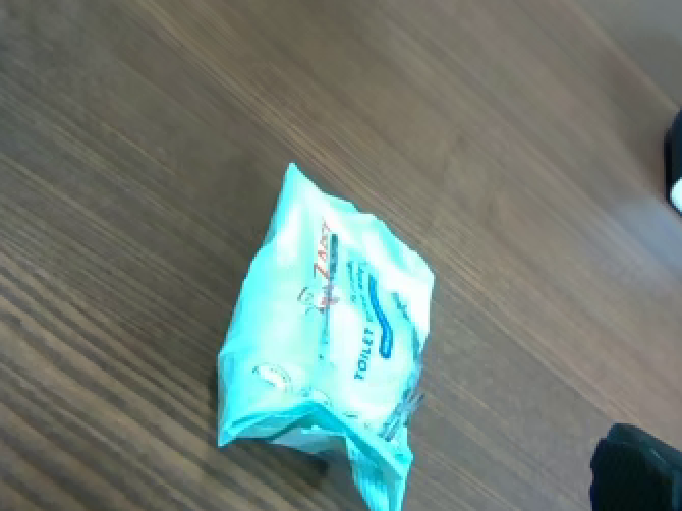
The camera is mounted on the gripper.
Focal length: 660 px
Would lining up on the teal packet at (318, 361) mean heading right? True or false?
True.
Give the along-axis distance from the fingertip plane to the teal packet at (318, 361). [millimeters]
101
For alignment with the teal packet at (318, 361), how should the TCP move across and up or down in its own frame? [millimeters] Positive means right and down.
(22, 57)
